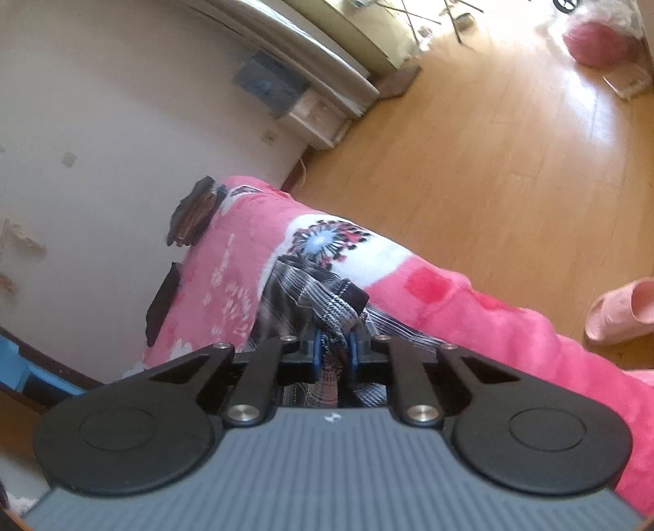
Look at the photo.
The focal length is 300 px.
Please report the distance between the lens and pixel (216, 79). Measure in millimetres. 1564 millimetres.
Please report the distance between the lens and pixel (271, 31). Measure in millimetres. 1288 millimetres.
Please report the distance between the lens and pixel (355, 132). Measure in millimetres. 1600 millimetres.
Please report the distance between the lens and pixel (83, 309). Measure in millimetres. 1610 millimetres.
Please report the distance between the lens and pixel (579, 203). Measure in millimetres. 601 millimetres.
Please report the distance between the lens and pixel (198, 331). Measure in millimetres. 537 millimetres.
